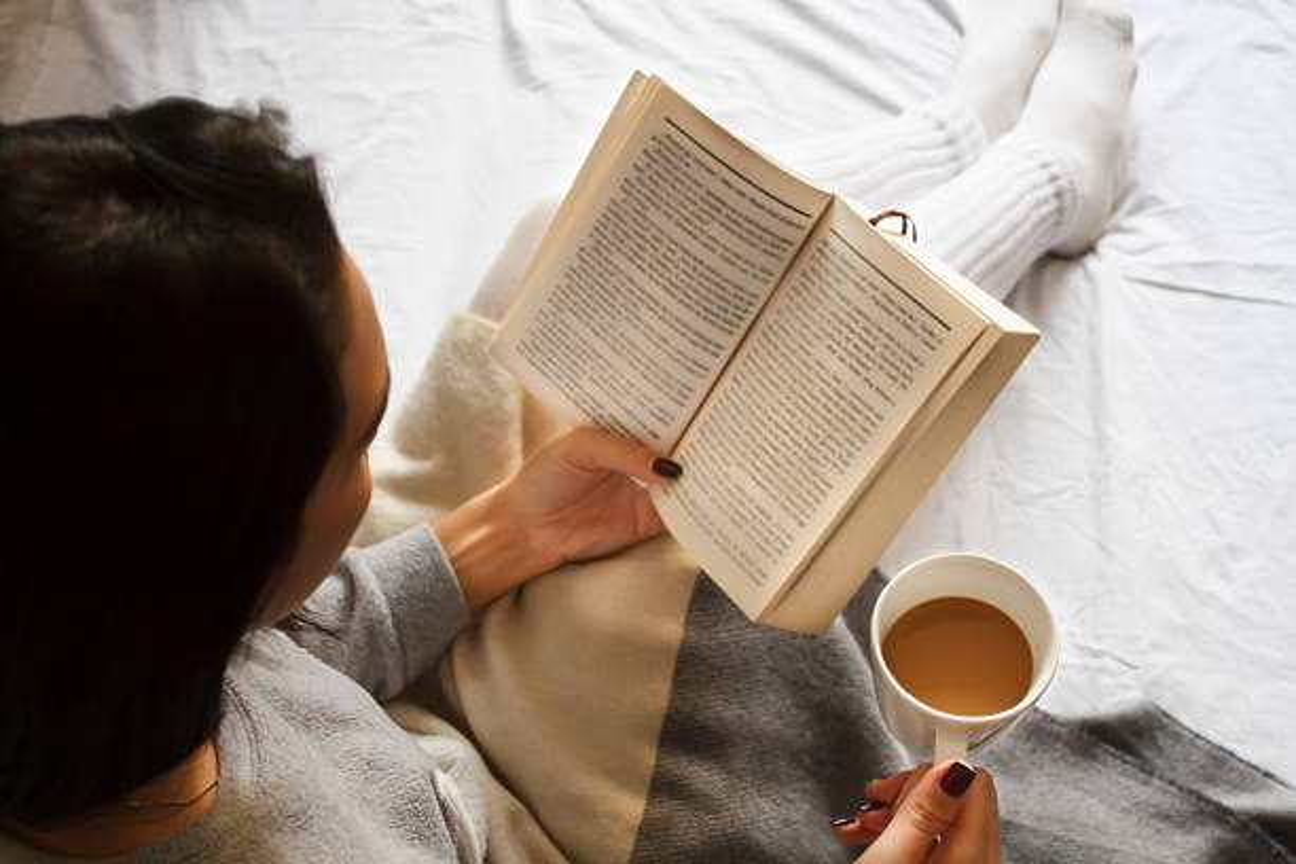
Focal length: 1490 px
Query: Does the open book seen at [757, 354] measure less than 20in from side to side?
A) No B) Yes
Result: B)
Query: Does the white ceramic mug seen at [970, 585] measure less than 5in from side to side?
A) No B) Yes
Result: B)
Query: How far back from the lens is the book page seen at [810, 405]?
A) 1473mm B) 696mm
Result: B)
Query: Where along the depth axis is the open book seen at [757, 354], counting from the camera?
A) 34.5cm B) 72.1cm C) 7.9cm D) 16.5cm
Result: B)
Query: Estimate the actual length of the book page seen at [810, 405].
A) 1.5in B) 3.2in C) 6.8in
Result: C)
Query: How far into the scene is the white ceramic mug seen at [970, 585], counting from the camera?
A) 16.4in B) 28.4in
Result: B)
